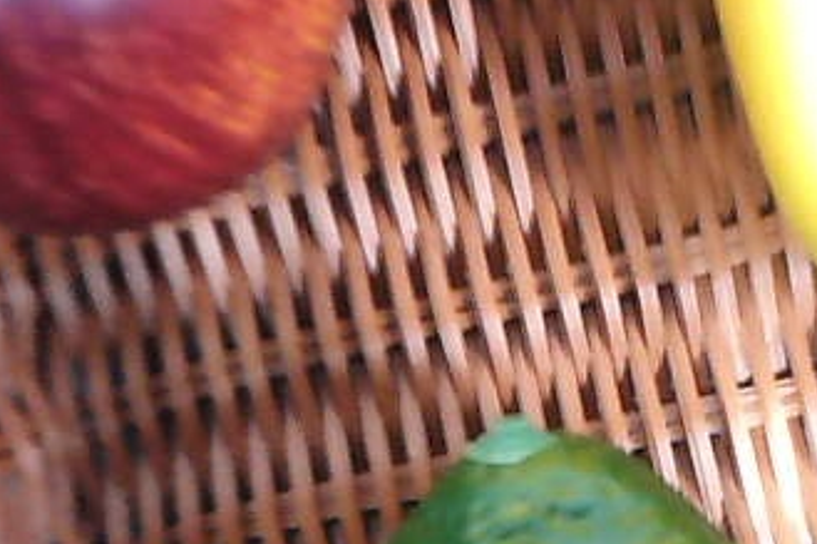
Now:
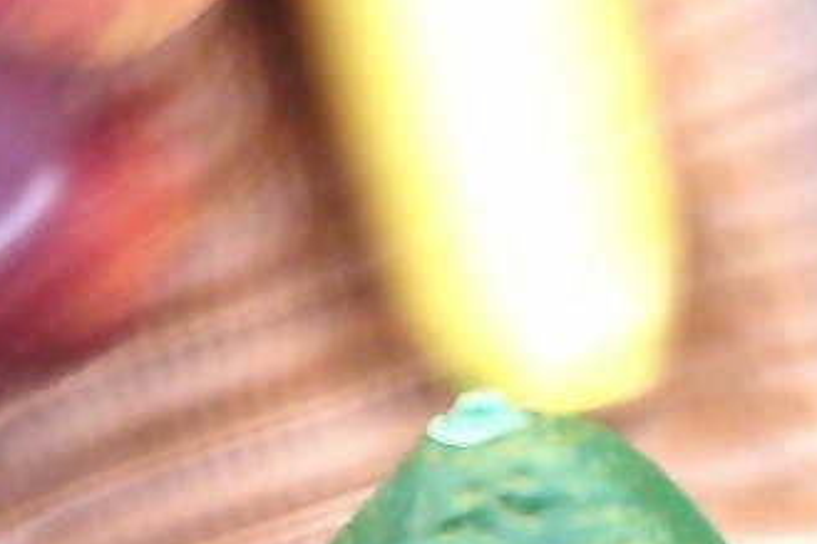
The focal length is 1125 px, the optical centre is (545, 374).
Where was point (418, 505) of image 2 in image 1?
moved
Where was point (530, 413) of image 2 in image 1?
moved
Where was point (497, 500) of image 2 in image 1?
moved
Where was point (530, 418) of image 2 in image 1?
moved
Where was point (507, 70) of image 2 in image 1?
out of view
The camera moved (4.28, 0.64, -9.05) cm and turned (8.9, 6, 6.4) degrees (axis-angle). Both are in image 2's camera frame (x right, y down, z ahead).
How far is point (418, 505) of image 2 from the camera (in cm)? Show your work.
Match in image 1: it moved, so can't triangulate
Estimated depth ≈ 10.4 cm
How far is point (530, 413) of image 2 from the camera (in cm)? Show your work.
Match in image 1: it moved, so can't triangulate
Estimated depth ≈ 11.3 cm
